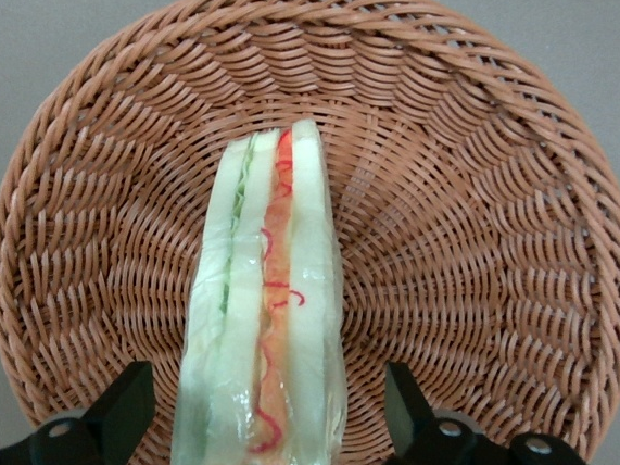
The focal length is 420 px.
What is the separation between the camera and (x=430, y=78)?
0.178m

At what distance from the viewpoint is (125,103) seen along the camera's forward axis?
0.616 feet

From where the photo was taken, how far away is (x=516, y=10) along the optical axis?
208 mm

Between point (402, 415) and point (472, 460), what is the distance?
2.7 centimetres

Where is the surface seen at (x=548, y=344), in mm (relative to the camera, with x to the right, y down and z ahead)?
(115, 54, 203)

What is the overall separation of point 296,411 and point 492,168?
141 millimetres

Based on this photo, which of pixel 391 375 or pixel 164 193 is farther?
pixel 164 193

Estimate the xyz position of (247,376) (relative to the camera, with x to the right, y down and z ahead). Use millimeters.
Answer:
(-20, 45, 132)

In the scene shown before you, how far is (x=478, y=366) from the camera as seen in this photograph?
0.233m

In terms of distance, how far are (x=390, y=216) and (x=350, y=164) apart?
34mm

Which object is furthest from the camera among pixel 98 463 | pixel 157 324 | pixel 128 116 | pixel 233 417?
pixel 157 324

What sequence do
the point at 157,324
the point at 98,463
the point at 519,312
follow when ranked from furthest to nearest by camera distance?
1. the point at 157,324
2. the point at 519,312
3. the point at 98,463

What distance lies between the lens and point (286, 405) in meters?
0.128

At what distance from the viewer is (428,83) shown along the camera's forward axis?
0.178 m

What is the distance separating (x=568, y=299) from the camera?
191mm

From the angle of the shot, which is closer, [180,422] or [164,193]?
[180,422]

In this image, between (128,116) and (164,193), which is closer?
(128,116)

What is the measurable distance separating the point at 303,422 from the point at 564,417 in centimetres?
13.9

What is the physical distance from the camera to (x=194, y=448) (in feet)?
0.412

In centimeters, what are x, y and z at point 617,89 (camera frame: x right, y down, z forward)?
(15.4, -7.1, 21.2)

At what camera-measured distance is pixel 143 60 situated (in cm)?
17.3

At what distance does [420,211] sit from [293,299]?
101 mm

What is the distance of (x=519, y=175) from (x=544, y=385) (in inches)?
4.07
